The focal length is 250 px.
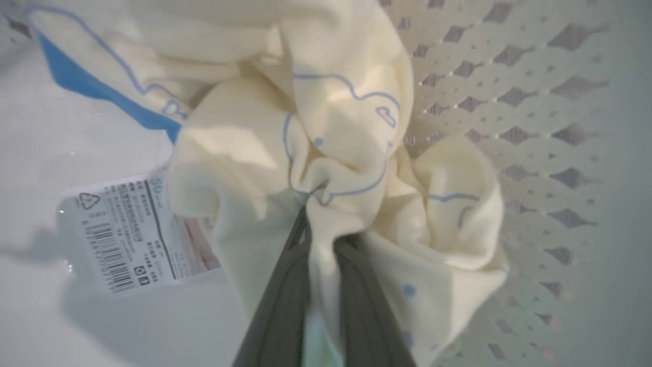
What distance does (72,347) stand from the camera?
0.118 metres

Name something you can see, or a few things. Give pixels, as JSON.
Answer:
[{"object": "barcode label", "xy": [128, 230]}]

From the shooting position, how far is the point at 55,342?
114 millimetres
